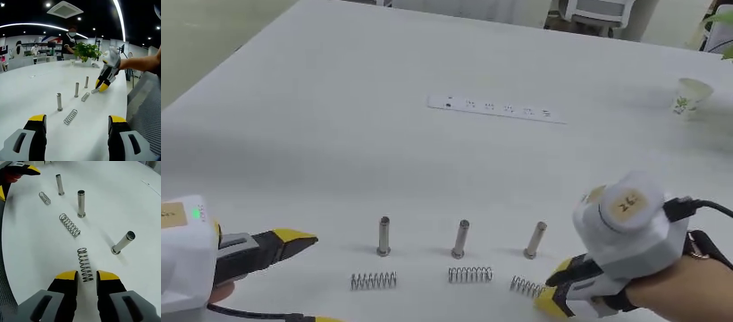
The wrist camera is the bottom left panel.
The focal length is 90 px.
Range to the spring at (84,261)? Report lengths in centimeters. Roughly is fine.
13 centimeters.
